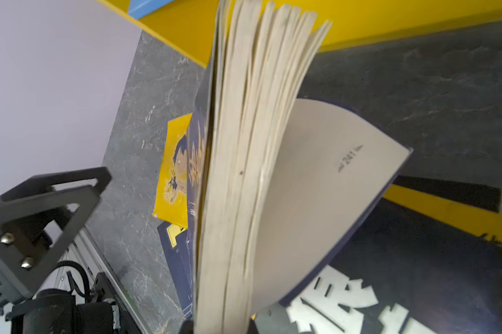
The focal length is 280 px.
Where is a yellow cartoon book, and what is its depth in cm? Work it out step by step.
Position in the image: (170, 196)
Edge pixels: (170, 222), (173, 119)
Apparent size = √((173 - 170)² + (222 - 119)²) = 103 px
Physical size ≈ 14.8 cm
Distance from the camera = focal length × physical size / apparent size = 280 × 14.8 / 103 = 40.2 cm
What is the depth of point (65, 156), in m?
0.65
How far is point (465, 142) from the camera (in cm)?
20.1
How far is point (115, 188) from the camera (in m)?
0.60
